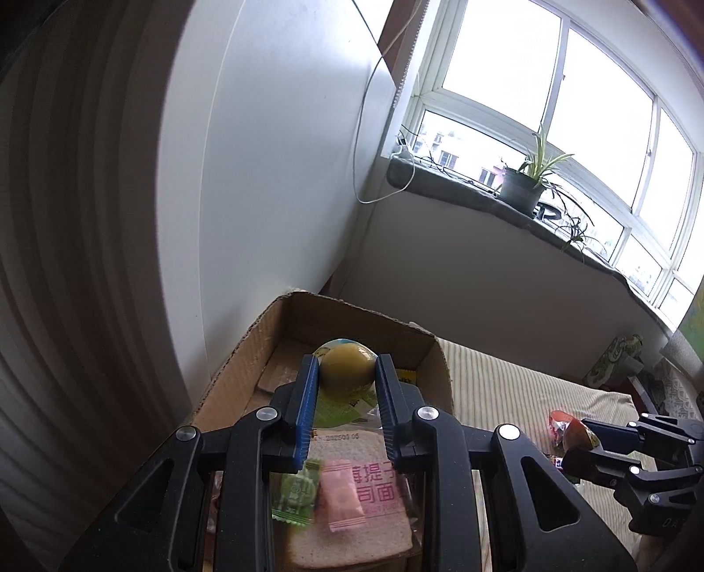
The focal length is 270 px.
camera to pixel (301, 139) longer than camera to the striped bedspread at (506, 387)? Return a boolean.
False
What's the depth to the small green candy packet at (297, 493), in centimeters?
About 12.6 cm from the camera.
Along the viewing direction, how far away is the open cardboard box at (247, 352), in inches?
Maybe 7.8 in.
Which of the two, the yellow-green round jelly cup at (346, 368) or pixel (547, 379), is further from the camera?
The more distant is pixel (547, 379).
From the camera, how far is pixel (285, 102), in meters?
That's 0.177 m.
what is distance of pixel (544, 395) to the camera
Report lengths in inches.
Pixel (544, 395) sits about 12.3 in away.
